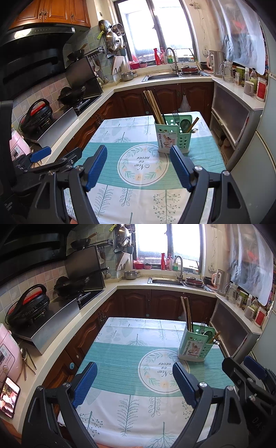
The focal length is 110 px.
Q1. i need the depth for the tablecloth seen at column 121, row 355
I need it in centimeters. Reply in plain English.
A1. Looks like 48.5 cm.

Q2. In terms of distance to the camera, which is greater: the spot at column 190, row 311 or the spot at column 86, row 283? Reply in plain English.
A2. Farther: the spot at column 86, row 283

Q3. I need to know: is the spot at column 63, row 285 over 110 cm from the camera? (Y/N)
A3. N

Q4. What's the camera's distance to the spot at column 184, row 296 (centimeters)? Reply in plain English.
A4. Somewhere near 105.0 cm.

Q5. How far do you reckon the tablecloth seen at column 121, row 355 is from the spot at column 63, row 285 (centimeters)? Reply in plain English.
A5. approx 70.0 cm

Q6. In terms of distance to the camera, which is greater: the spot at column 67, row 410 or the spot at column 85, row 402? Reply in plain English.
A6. The spot at column 85, row 402 is more distant.

